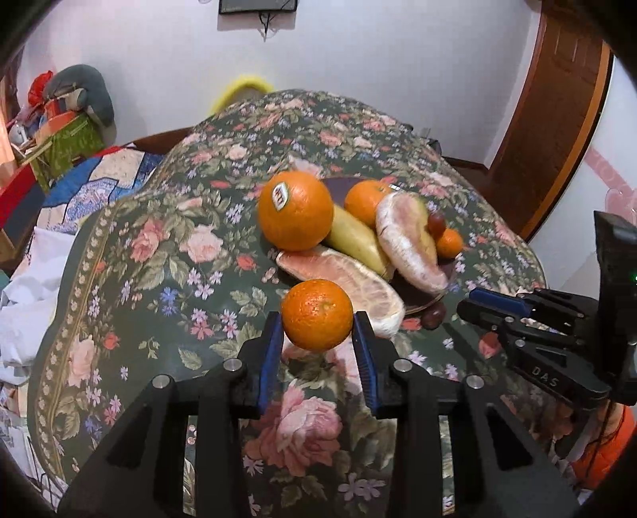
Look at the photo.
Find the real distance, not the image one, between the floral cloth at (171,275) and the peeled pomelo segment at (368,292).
16.3 cm.
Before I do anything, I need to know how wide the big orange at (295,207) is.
6.2 cm.
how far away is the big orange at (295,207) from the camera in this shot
17.8 cm.
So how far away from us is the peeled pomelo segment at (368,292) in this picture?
17.9 cm.
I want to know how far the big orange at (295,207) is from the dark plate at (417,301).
13.0 cm.
